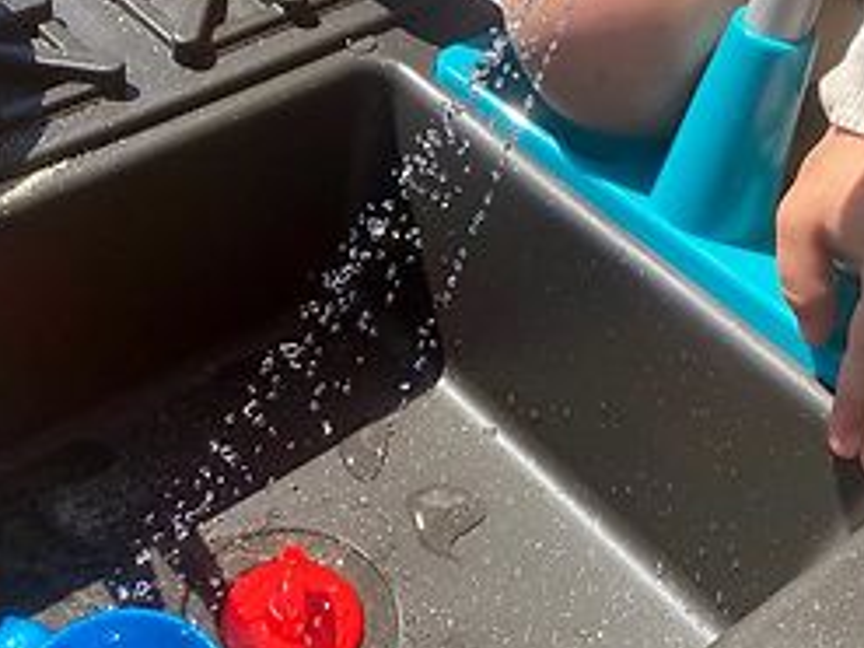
the teal faucet seen at (767, 33) ↔ the red plastic toy seen at (292, 621) distance (mm) = 271
the teal faucet seen at (767, 33) depth value (mm) = 986
pixel (466, 99) camera range (mm) = 1067
the red plastic toy seen at (292, 621) observed depth (mm) = 1040
pixel (5, 75) depth (mm) = 1039
estimated depth of pixel (278, 369) (mm) = 1133
